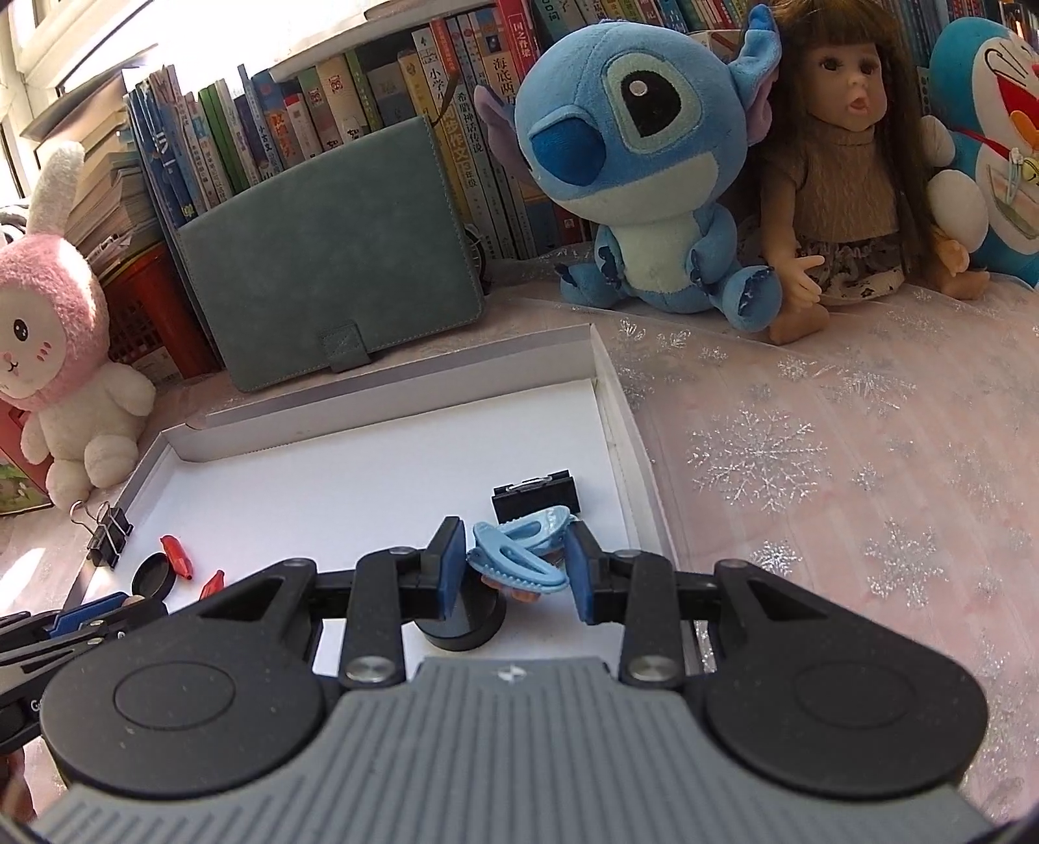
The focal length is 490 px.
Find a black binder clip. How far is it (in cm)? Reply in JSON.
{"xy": [521, 499], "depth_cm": 18.8}
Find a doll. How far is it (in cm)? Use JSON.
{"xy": [842, 171], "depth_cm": 22.8}
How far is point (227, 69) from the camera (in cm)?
27.3
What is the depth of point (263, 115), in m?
0.306
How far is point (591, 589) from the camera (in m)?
0.093
